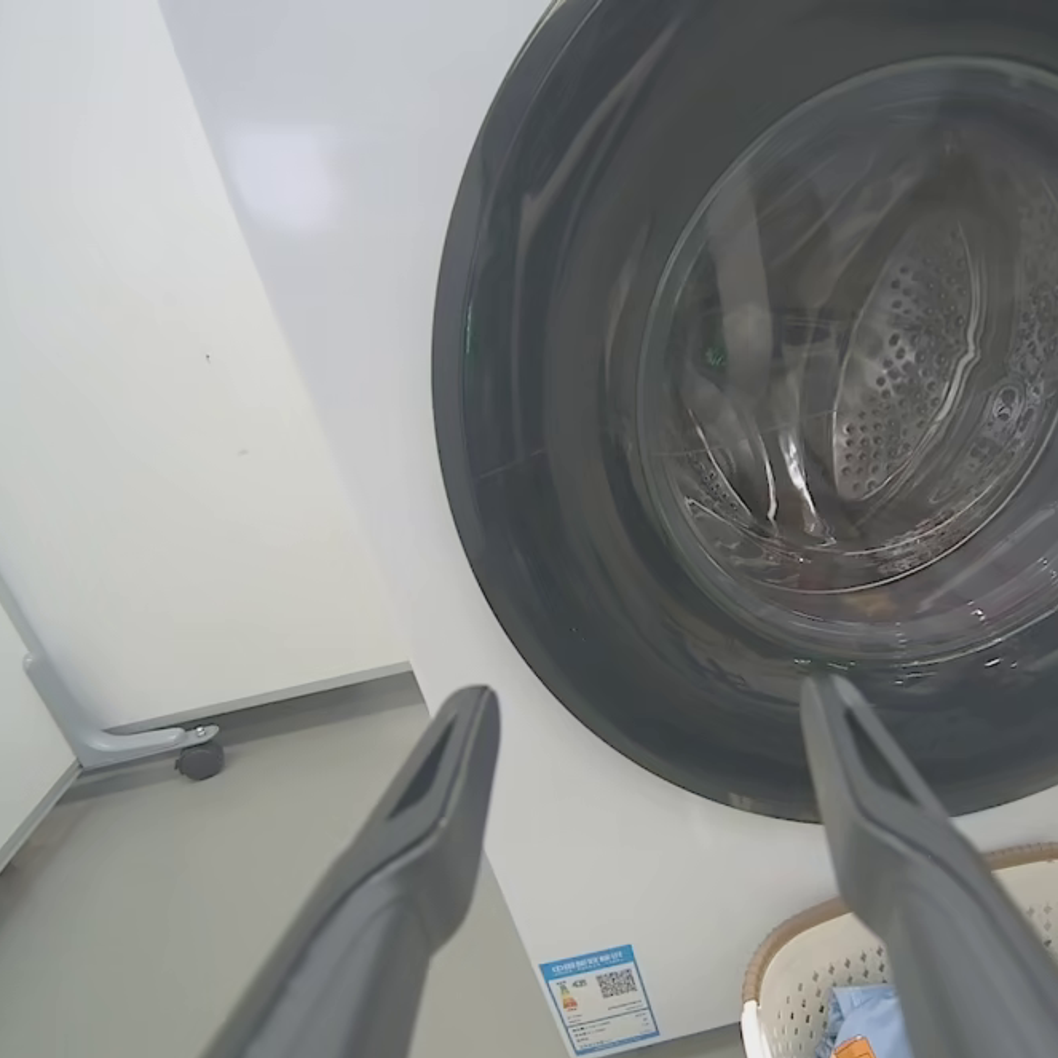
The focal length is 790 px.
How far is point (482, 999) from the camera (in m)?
0.698
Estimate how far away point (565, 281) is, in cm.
35.2
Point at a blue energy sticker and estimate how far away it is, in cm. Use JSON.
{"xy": [594, 983], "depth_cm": 56.3}
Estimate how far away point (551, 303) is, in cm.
35.5
